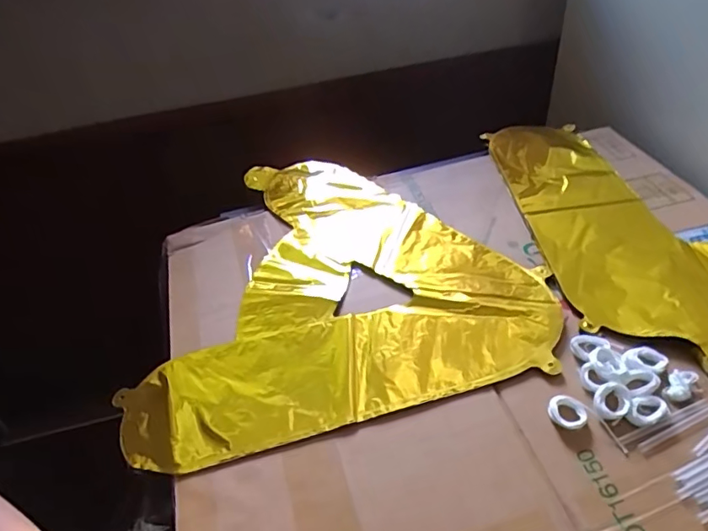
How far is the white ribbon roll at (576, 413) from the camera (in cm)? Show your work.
Endpoints: (547, 412), (587, 412)
Physical span: about 2.9 cm
Span in the image = 587 - 547 = 40 px
Focal length: about 530 px
Distance = focal length * physical span / span in the image = 530 * 2.9 / 40 = 38.4 cm
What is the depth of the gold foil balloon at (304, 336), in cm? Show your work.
Endpoints: (113, 402), (548, 285)
Physical span: about 44.8 cm
Span in the image = sqrt((548 - 113)^2 + (402 - 285)^2) = 450 px
Distance = focal length * physical span / span in the image = 530 * 44.8 / 450 = 52.8 cm
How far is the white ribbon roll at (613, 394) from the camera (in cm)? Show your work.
Endpoints: (611, 381), (611, 420)
Physical span: about 2.9 cm
Span in the image = 420 - 381 = 39 px
Distance = focal length * physical span / span in the image = 530 * 2.9 / 39 = 39.4 cm
